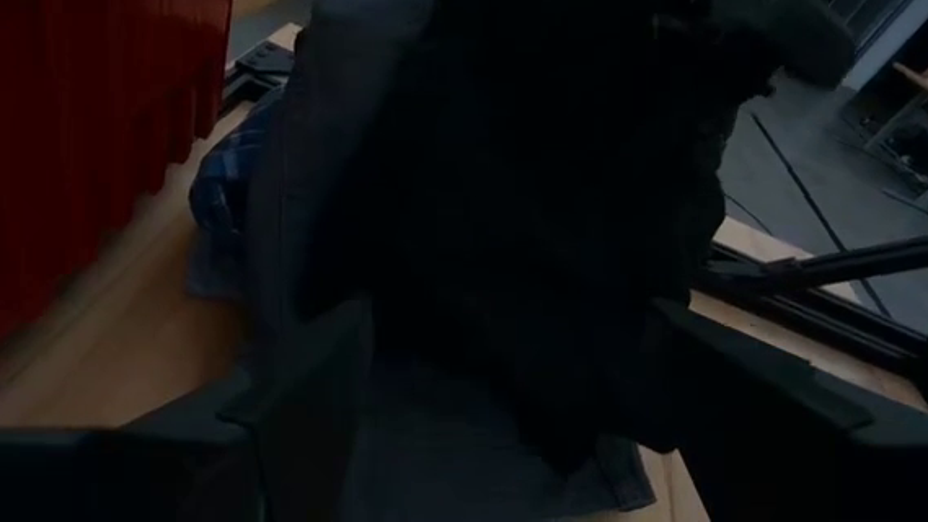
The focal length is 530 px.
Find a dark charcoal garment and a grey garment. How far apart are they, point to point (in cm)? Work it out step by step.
Dark charcoal garment: pixel (522, 214), depth ≈ 23.7 cm
Grey garment: pixel (447, 467), depth ≈ 24.7 cm
Difference across the image ≈ 12.3 cm
Depth difference = 24.7 − 23.7 = 1.0 cm
Distance = √(difference across the image² + depth difference²) = √(12.3² + 1.0²) = 12.3 cm
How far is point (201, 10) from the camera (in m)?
0.275
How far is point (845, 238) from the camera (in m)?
3.193
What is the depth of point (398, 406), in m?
0.239
